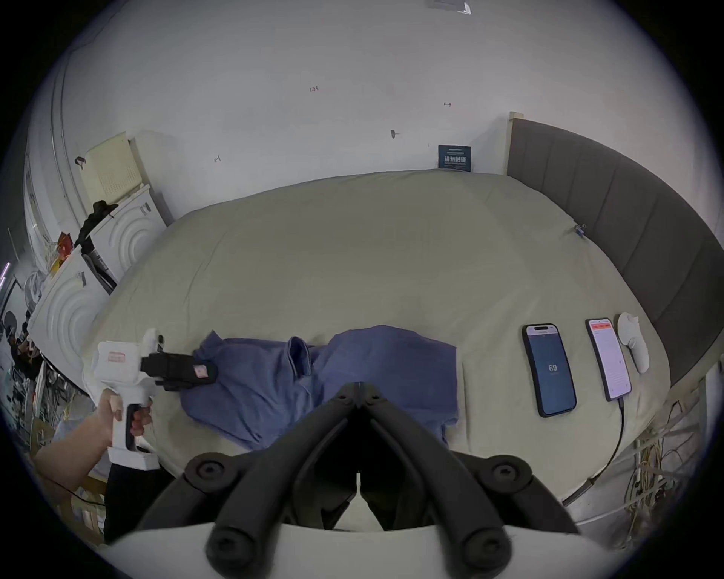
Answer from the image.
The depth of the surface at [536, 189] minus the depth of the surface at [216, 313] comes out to two hundred eleven millimetres.
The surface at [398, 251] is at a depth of four hundred forty-eight millimetres.
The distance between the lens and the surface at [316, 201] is seven hundred twenty-four millimetres.
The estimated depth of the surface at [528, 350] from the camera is two hundred fifty-one millimetres.
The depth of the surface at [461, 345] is two hundred eighty-four millimetres.
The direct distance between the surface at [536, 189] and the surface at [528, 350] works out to seven hundred thirty-six millimetres.
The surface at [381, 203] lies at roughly six hundred thirty-six millimetres from the camera.
